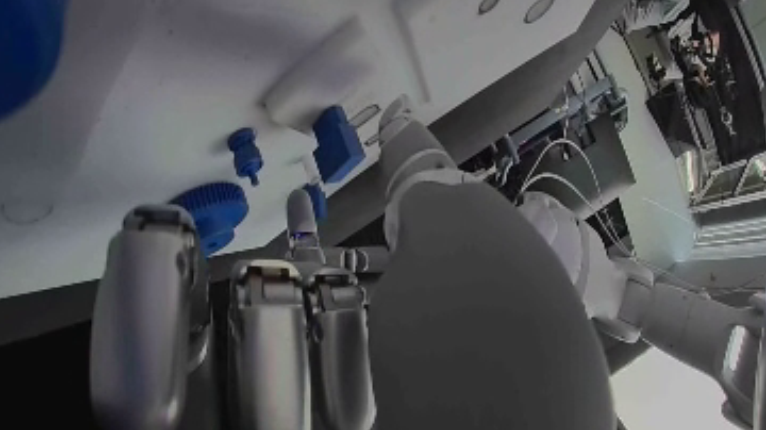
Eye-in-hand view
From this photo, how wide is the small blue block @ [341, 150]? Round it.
2 centimeters
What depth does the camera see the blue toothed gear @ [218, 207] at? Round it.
15 centimeters
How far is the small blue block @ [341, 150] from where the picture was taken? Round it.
13 centimeters
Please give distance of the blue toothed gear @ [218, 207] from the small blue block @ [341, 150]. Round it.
8 centimeters
